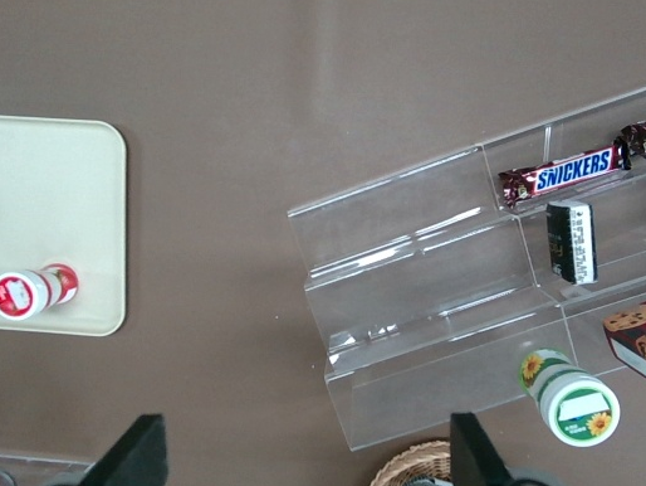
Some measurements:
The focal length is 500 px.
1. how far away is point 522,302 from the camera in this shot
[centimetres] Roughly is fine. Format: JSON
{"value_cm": 56}
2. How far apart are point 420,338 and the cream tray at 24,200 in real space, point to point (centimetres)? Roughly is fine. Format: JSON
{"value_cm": 50}
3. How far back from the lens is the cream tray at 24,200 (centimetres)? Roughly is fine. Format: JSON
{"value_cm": 63}
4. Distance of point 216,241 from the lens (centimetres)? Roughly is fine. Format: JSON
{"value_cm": 61}
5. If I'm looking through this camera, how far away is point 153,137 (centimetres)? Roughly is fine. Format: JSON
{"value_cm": 60}
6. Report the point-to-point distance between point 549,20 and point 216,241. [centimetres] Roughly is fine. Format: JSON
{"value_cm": 45}
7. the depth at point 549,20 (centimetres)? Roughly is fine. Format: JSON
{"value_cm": 54}
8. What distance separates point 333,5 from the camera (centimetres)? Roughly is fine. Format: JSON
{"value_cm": 56}
